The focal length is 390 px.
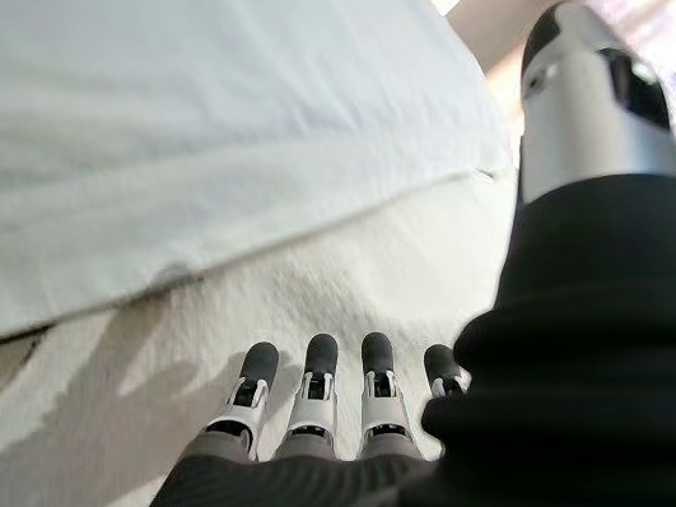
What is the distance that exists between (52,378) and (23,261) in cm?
4.5

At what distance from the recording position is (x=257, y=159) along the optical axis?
19.2 cm

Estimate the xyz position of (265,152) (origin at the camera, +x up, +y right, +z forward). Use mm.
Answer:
(51, -36, 196)

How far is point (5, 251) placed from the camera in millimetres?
138

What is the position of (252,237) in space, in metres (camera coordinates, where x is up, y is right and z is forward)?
(0.007, -0.039, 0.181)

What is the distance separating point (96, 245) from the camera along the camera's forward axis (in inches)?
5.85

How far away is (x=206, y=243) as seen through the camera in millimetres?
168

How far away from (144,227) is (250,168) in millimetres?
56

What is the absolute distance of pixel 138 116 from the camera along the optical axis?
6.47 inches

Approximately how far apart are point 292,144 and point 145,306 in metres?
0.107

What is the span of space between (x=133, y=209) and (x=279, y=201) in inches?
2.55

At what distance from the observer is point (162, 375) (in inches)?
6.10

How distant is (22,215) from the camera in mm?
141

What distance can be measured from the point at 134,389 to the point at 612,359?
161 mm

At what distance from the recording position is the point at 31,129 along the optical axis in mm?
144

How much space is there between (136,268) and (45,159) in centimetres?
5.0

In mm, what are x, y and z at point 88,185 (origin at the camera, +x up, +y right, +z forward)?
(26, -95, 150)

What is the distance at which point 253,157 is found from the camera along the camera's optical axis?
191 mm
